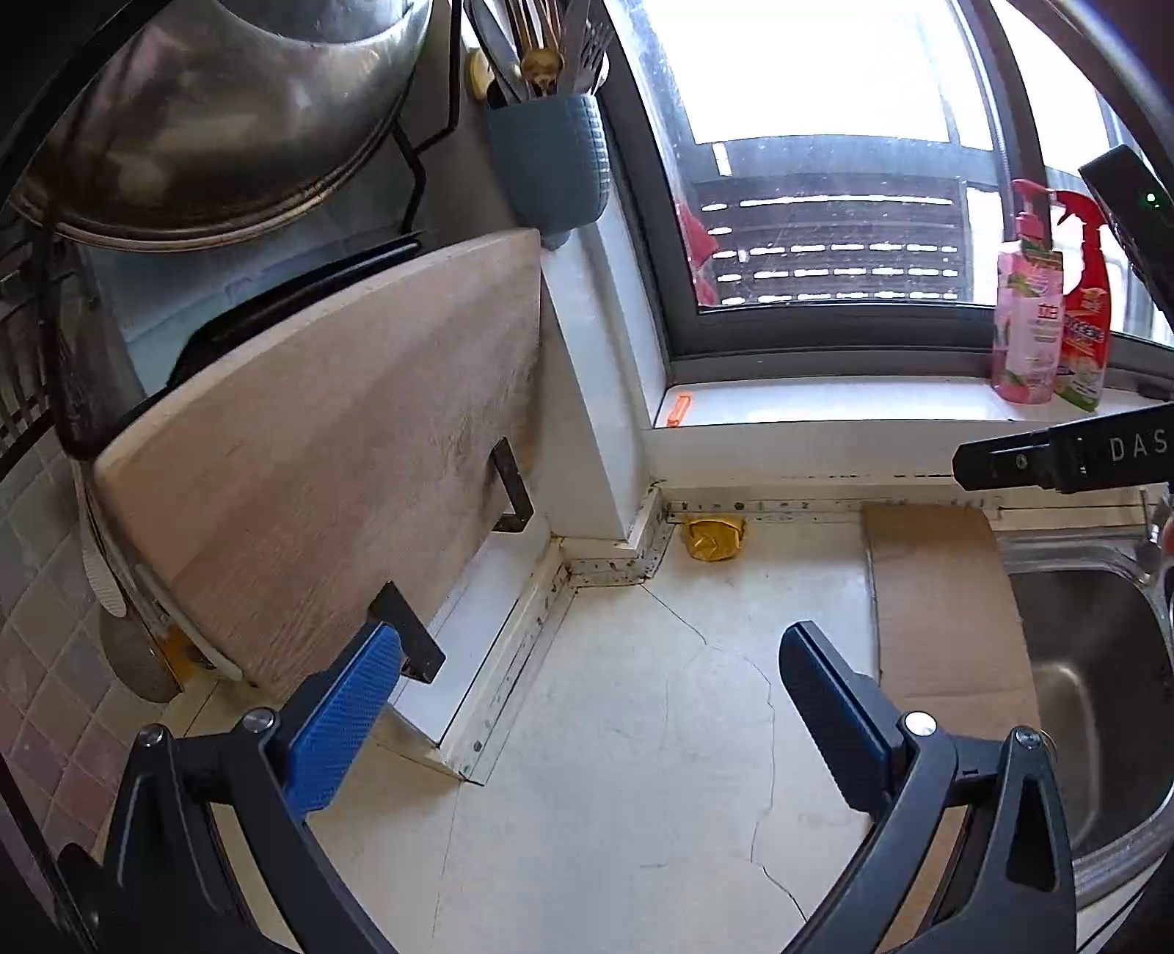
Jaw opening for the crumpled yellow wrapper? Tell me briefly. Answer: Roughly 6.3 cm.
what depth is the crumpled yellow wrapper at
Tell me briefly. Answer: Depth: 46.9 cm.
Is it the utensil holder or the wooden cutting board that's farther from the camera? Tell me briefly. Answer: The utensil holder is the more distant one.
